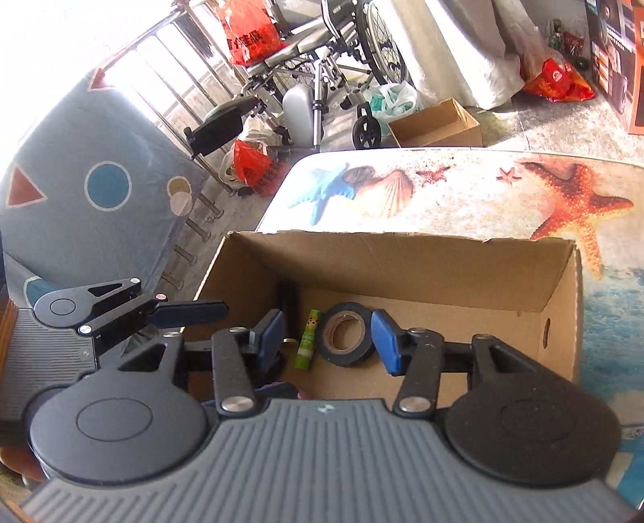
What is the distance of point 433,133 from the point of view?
1.09 m

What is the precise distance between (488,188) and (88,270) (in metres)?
1.35

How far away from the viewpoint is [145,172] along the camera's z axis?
116.4 centimetres

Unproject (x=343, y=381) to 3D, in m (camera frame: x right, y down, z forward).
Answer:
(0.017, 0.137, 0.283)

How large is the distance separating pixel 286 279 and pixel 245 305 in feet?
0.20

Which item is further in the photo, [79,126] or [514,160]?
[79,126]

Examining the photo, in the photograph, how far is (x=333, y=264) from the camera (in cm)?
28.2

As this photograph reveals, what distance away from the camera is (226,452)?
42mm

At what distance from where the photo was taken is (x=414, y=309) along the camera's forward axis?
0.29 m

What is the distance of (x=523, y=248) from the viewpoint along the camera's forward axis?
0.16 metres

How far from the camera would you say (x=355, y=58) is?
1.07 metres

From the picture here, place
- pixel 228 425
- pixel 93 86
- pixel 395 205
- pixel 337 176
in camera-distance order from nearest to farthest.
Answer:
pixel 228 425
pixel 395 205
pixel 337 176
pixel 93 86

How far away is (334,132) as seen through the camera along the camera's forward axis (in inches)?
58.09

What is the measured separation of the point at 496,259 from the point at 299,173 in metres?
0.39

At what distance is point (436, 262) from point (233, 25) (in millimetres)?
1260

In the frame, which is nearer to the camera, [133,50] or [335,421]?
[335,421]

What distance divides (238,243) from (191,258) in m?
1.26

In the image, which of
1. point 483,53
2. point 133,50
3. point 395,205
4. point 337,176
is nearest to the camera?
point 395,205

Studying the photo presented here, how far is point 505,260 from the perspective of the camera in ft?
0.58

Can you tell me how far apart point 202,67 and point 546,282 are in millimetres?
1807

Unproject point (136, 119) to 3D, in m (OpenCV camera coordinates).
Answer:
(-0.858, -0.569, 1.081)

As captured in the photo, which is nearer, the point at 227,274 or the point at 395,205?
the point at 227,274

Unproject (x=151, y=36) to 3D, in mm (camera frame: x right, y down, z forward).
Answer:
(-897, -1073, 1076)
